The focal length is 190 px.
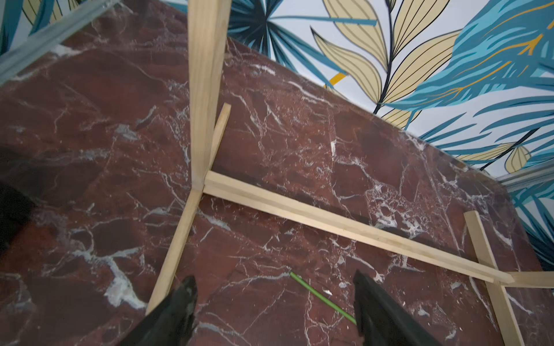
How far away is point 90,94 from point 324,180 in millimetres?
375

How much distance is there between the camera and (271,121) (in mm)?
369

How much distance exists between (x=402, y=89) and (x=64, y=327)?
67.5 cm

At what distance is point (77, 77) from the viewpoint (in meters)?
0.271

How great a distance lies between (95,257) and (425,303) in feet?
1.559

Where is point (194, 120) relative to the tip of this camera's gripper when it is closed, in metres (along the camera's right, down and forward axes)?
(-0.058, -0.085, 0.040)

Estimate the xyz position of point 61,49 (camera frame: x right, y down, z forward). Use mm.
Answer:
(-311, -167, 280)

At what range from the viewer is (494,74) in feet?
1.385

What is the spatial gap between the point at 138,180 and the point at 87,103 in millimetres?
127

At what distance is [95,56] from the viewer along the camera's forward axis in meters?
0.294

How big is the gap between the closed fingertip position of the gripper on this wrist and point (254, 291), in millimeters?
174

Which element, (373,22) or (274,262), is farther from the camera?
(373,22)

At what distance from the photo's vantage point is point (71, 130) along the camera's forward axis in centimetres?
24.2

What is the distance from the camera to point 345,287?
0.289m

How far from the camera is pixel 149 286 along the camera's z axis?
0.208 meters

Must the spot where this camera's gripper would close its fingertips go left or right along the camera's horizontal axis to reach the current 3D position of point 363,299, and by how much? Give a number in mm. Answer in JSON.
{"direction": "right", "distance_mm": 38}

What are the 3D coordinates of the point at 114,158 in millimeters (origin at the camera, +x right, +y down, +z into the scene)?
(-206, -16, 246)

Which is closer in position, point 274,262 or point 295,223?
point 274,262

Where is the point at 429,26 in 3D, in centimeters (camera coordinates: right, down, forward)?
(29.8, -26.7, 37.7)

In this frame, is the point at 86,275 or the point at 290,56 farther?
the point at 290,56

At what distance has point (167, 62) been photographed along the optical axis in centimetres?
33.7

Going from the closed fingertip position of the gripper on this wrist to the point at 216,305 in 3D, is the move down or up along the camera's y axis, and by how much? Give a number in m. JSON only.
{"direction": "down", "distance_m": 0.093}

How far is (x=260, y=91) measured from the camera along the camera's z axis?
392 millimetres

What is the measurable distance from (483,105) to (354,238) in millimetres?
494

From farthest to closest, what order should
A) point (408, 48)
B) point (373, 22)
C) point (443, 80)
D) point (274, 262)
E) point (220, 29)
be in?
point (443, 80)
point (408, 48)
point (373, 22)
point (274, 262)
point (220, 29)

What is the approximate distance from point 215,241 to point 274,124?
220mm

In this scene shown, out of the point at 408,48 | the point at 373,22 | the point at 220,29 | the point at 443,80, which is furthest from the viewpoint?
the point at 443,80
